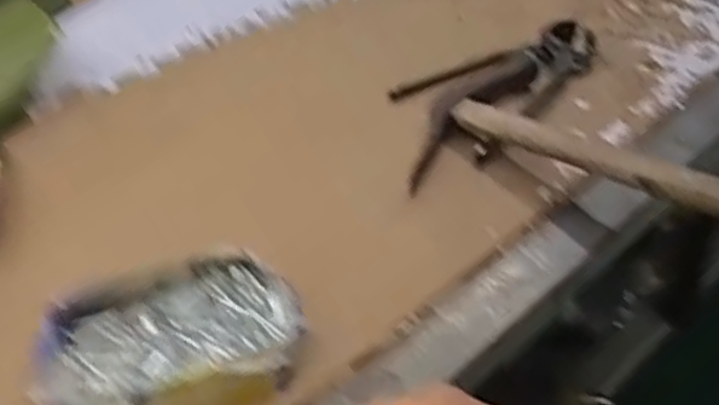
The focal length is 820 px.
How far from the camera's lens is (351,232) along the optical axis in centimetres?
51.0

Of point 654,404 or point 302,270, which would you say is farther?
point 654,404

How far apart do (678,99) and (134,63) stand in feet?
1.337

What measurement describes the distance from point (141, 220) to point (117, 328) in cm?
8.5

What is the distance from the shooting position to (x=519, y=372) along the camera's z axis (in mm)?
827

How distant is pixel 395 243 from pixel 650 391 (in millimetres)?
977

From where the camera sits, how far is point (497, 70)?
1.911 feet

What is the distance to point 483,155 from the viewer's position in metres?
0.540

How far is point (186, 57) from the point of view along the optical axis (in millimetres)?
619

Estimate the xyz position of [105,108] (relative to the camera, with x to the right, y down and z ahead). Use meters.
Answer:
(-0.176, -0.066, 0.574)

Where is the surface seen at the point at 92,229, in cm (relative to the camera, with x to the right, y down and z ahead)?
(-16.0, 1.5, 50.2)

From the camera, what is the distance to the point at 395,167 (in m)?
0.542

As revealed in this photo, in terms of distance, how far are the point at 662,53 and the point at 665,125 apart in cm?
9.3

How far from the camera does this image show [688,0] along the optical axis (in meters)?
0.708

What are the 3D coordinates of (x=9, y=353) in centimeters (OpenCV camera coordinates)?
(-18.2, 7.8, 44.1)

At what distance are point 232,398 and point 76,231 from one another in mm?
154

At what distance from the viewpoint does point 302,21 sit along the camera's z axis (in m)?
0.654

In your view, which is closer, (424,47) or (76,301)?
(76,301)

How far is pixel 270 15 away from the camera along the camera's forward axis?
0.655m

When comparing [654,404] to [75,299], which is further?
[654,404]

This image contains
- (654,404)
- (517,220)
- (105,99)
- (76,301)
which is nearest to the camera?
(76,301)

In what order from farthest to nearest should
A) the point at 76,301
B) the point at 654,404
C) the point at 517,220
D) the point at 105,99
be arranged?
the point at 654,404 > the point at 105,99 > the point at 517,220 > the point at 76,301

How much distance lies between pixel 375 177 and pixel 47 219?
204 millimetres
